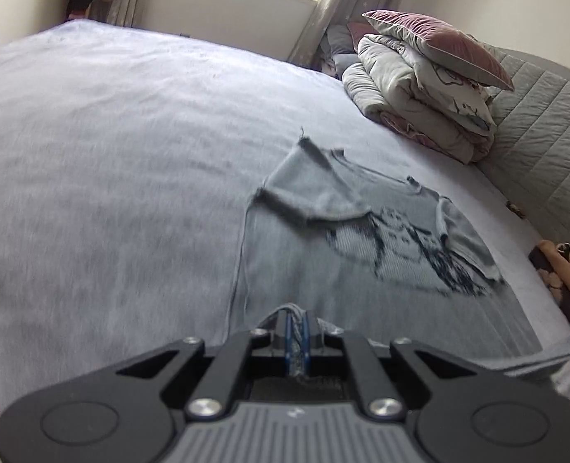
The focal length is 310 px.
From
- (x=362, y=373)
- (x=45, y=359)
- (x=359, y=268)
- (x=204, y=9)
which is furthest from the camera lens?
(x=204, y=9)

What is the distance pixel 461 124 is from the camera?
90.3 cm

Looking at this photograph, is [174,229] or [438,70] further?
[438,70]

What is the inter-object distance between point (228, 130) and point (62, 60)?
623 millimetres

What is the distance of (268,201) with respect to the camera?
0.354 metres

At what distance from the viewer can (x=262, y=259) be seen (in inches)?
11.03

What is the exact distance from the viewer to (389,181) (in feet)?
1.829

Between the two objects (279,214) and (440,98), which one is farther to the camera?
(440,98)

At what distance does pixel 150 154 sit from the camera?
0.358 m

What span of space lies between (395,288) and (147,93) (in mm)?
555

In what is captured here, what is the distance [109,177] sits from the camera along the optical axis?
0.299 metres

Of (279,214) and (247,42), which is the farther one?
(247,42)

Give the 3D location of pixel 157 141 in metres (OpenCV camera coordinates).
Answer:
(-0.175, -0.125, 0.388)

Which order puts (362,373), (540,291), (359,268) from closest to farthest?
(362,373) → (359,268) → (540,291)

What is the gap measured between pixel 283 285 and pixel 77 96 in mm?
515

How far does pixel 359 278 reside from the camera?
306mm

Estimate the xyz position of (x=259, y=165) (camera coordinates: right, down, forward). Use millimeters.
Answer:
(-37, -93, 429)

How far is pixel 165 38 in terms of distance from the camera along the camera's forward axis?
3.585 ft

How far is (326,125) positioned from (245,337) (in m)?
0.690

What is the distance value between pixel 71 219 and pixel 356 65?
4.392 feet

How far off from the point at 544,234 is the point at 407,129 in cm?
59.0

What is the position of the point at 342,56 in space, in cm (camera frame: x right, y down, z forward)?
(37.8, -119.6, 183.7)

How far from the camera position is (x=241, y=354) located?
84mm
